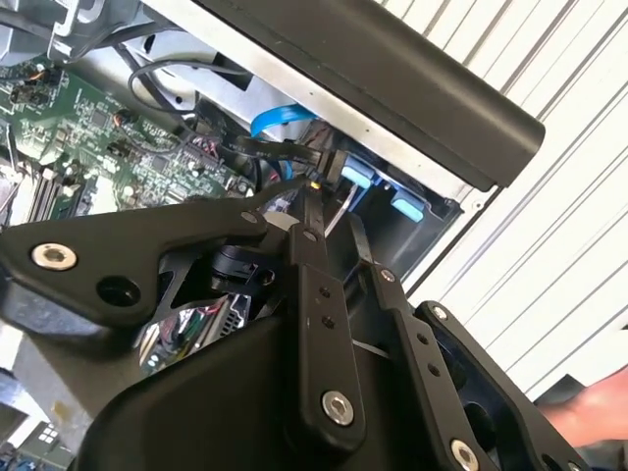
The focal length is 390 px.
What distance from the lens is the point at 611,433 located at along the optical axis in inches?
20.27

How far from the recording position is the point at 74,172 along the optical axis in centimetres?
34.0

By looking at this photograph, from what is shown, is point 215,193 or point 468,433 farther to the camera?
point 215,193

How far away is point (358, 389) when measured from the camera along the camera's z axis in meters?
0.071

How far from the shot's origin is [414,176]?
174 millimetres

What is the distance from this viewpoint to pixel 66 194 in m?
0.331

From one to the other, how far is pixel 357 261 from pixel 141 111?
0.904 ft

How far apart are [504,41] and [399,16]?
0.082 meters

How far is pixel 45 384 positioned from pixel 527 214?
0.372 metres

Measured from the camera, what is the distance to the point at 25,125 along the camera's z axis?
330 millimetres

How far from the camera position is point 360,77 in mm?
158

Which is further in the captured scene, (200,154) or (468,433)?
(200,154)

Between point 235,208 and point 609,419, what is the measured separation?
2.070 ft

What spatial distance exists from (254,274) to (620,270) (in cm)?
39.2

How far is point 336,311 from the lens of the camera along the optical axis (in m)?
0.089

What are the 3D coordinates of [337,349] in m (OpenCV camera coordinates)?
(0.005, 0.023, 0.078)

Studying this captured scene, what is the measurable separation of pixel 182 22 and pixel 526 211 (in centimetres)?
31.7

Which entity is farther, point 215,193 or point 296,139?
point 215,193

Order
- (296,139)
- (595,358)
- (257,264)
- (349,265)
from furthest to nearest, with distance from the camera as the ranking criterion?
(595,358)
(296,139)
(349,265)
(257,264)

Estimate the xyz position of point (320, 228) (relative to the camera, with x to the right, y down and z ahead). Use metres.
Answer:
(0.003, -0.002, 0.135)

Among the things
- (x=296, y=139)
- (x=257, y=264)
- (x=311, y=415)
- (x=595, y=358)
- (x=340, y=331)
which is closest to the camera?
(x=311, y=415)

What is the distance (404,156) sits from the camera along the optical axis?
171 millimetres

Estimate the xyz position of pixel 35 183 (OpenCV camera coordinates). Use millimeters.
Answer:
(-248, -46, 345)
